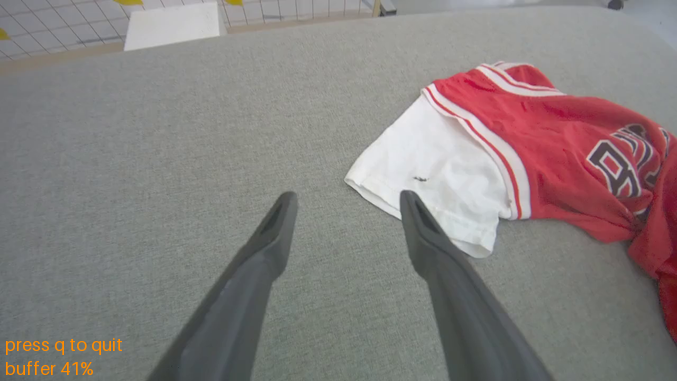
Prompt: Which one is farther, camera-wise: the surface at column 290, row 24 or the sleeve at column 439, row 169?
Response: That would be the surface at column 290, row 24.

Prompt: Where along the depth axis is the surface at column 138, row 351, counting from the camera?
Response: Estimated at 15.5 centimetres.

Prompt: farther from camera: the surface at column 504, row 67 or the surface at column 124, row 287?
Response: The surface at column 504, row 67 is further.

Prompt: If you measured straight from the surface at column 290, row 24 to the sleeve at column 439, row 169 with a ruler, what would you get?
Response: It comes to 77.9 centimetres.

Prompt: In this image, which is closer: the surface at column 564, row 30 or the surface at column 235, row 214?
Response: The surface at column 235, row 214 is closest.

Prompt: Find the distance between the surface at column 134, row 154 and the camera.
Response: Approximately 21.1 centimetres.

